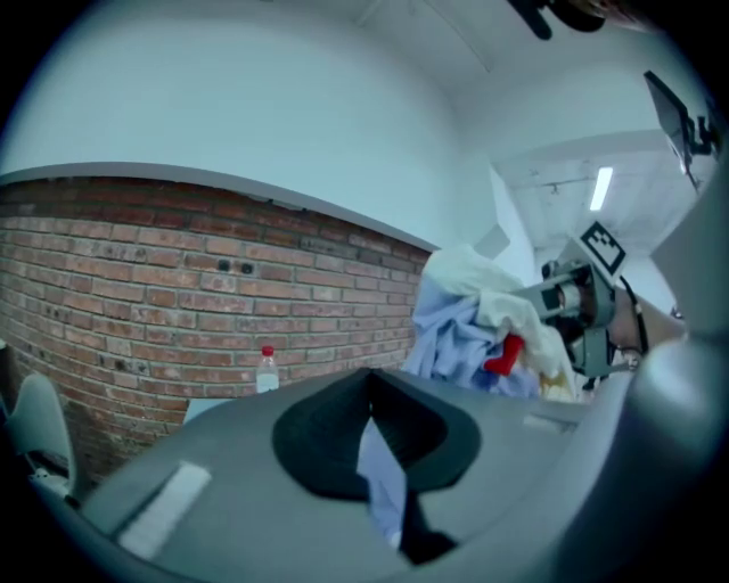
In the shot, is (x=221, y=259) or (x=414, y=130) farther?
(x=414, y=130)

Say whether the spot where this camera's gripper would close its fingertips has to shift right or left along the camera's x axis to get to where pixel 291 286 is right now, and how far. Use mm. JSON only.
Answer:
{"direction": "left", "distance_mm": 264}

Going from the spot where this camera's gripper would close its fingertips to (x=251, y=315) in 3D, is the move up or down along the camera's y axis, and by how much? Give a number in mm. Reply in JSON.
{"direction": "down", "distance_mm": 50}

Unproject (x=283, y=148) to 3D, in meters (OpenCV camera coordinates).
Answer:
(-0.240, -0.389, 0.390)

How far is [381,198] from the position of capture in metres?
0.595

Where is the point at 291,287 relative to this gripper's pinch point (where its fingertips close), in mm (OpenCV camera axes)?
(-264, -40, 445)

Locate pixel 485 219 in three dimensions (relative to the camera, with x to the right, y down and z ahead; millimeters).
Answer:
(697, -377, 852)

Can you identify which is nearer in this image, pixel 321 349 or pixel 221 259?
pixel 221 259

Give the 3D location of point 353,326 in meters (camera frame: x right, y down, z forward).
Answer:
(-0.053, 0.178, 0.699)

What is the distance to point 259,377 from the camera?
0.392 metres

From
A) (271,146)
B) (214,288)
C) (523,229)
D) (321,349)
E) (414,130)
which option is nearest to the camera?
(271,146)

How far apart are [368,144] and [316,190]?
0.324 metres

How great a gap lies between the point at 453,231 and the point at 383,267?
19.49 inches

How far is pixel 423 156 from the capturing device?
751 millimetres

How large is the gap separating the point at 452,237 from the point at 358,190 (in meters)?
0.628

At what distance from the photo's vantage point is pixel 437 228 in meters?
0.806

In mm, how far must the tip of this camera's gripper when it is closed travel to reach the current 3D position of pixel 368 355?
690

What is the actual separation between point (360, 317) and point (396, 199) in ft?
1.657

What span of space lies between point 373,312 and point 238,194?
682 millimetres

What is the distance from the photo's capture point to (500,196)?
2.976ft

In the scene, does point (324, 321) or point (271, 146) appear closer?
point (271, 146)

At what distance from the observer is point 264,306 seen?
0.506 metres

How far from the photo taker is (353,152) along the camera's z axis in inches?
20.52

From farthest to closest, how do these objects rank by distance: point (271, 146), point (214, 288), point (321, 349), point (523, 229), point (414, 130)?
point (523, 229) > point (414, 130) > point (321, 349) > point (214, 288) > point (271, 146)

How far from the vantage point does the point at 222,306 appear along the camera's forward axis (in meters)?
0.430

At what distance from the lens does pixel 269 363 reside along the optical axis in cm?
41.1

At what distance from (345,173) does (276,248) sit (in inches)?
13.32
